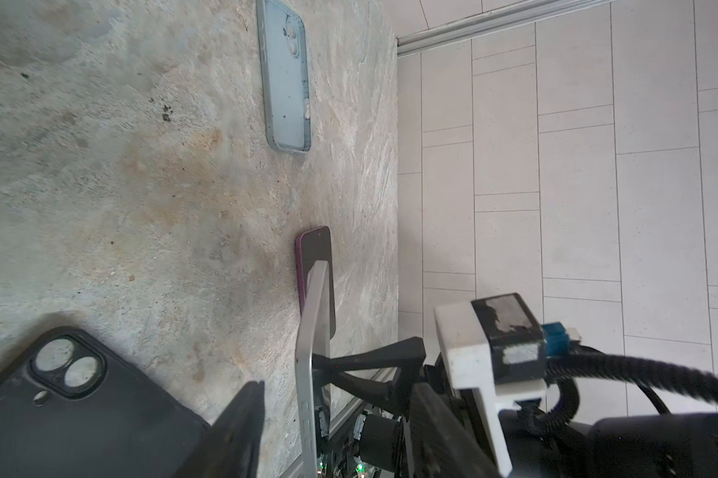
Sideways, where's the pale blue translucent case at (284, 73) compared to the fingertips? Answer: Roughly 5.6 cm to the left for the pale blue translucent case at (284, 73).
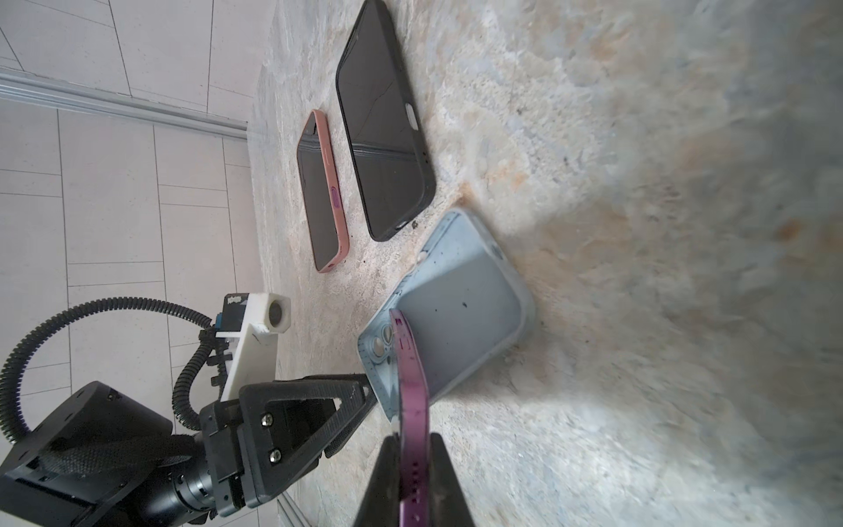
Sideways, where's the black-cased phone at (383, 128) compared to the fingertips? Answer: Roughly 1.4 cm to the left for the black-cased phone at (383, 128).
